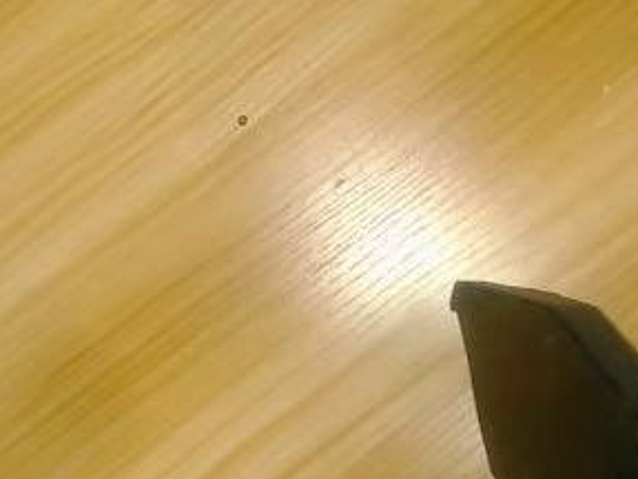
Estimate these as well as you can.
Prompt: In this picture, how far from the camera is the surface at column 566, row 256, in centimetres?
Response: Approximately 29.0 centimetres.

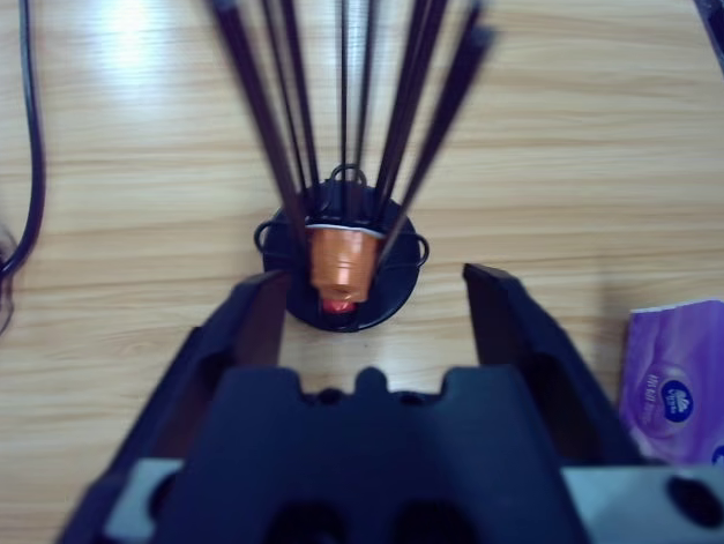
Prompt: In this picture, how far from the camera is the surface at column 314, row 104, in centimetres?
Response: Approximately 27.7 centimetres.

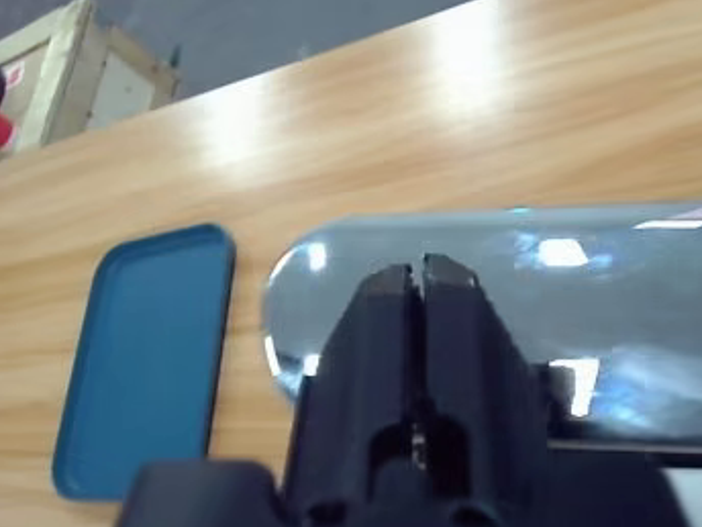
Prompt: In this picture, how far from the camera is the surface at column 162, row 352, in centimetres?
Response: Approximately 53.5 centimetres.

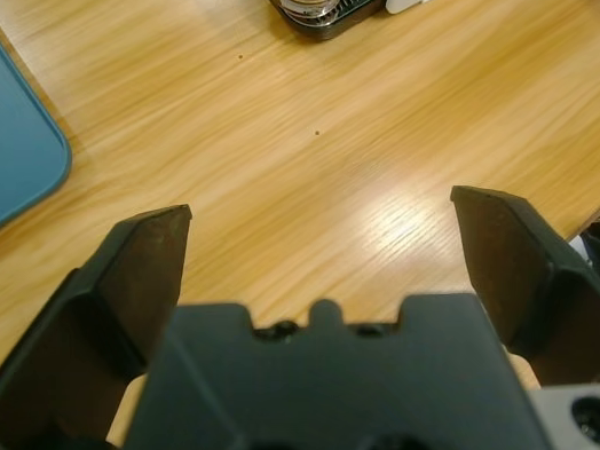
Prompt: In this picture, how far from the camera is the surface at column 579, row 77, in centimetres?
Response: Approximately 33.8 centimetres.

